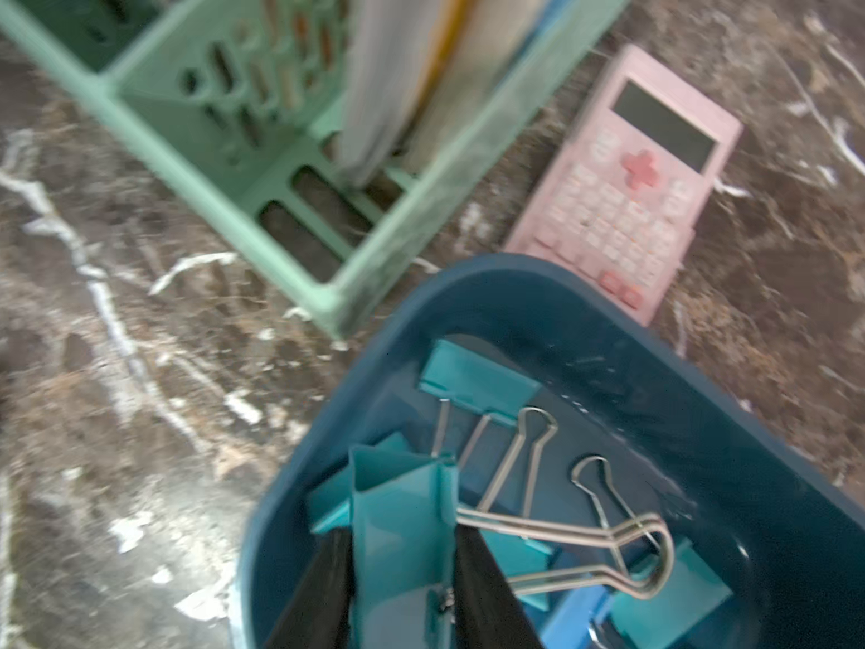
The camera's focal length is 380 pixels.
With the gripper as reference, the pink calculator near (607, 219) sits to the right.
The left-right offset of the dark blue storage box near (834, 603) with respect to the end effector is 19.3 centimetres to the right.
The fingertips would draw even with the dark blue storage box near (834, 603) after a forward move of 3.8 centimetres.
The approach-axis offset between the TCP and the pink calculator near (607, 219) is 13.3 centimetres.
